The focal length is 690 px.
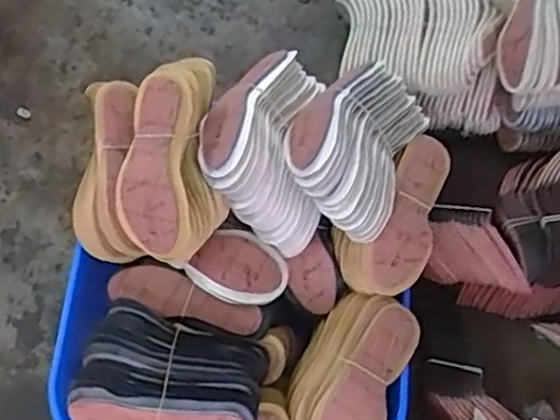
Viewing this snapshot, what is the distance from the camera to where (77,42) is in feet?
4.80

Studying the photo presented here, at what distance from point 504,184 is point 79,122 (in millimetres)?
829

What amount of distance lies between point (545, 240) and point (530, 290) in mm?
85

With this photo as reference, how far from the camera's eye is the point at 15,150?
1.34 m

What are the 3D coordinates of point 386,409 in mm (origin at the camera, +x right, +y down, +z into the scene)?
(151, 283, 977)

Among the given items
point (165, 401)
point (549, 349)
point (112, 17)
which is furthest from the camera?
point (112, 17)

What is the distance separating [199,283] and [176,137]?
23.8cm

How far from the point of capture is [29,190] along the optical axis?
1313 mm

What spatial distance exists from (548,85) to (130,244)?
2.299 ft

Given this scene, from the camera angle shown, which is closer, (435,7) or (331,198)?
(331,198)

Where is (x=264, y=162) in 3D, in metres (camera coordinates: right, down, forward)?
(-0.022, -0.067, 0.974)

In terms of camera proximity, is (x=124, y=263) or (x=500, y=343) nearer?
(x=124, y=263)

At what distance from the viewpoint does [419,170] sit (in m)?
1.05

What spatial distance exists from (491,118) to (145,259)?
641 millimetres

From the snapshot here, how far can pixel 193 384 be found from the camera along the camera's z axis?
2.986 feet

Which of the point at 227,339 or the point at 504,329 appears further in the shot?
the point at 504,329

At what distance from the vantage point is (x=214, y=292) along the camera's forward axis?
3.383ft

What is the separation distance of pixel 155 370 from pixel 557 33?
85.1cm

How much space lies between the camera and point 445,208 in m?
1.12

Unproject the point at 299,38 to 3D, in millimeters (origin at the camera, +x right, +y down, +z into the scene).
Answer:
(42, -369, 1485)

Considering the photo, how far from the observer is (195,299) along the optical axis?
3.420 feet

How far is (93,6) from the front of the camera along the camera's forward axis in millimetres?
1512

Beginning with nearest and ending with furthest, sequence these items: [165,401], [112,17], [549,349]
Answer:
[165,401], [549,349], [112,17]
